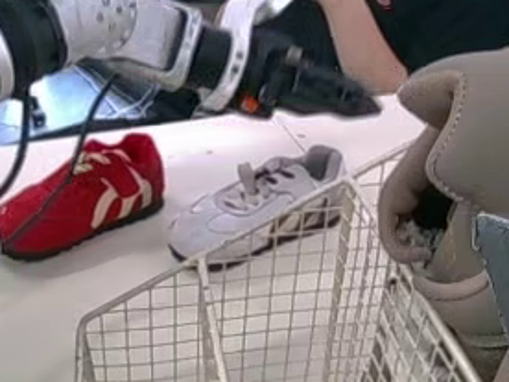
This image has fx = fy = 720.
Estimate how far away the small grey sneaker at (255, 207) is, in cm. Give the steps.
Physical size: about 15.3 cm
Edge pixels: (169, 241), (343, 173)
Size in the image = sqrt((343 - 169)^2 + (241 - 173)^2) = 187 px
Distance = focal length * physical size / size in the image = 720 * 15.3 / 187 = 58.9 cm
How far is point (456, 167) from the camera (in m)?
0.189
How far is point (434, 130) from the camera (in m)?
0.243
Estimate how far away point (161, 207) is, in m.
0.651
